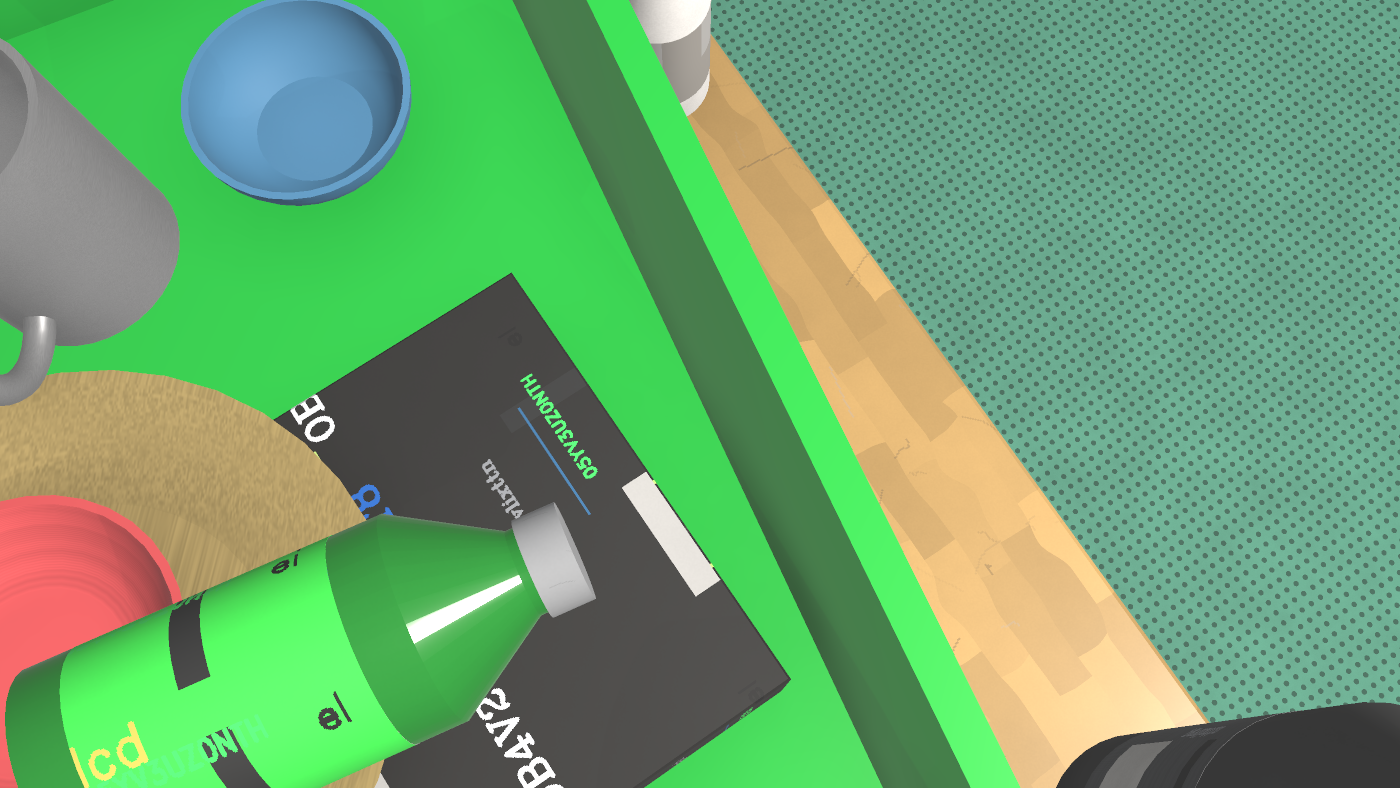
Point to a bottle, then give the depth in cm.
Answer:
(298, 661), 35.0 cm

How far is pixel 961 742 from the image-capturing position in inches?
13.91

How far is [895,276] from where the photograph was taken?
132.7 cm

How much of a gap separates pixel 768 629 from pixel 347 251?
235 mm

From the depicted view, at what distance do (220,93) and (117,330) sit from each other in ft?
0.473

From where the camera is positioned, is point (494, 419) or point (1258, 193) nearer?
point (494, 419)

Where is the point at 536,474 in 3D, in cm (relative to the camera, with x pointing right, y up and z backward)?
(-5.8, -2.9, -48.4)

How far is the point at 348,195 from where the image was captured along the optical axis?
0.578 metres

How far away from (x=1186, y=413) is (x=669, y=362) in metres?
0.872

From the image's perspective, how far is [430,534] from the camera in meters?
0.373

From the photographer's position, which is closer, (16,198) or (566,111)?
(16,198)

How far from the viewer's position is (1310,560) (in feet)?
4.102

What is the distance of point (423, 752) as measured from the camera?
457 millimetres

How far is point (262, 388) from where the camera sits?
55.3 cm

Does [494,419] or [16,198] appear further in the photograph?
[494,419]

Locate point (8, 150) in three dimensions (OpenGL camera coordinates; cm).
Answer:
(-23.8, 8.4, -46.9)

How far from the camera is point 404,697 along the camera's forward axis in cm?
35.6

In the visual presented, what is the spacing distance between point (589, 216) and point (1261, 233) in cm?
97.7
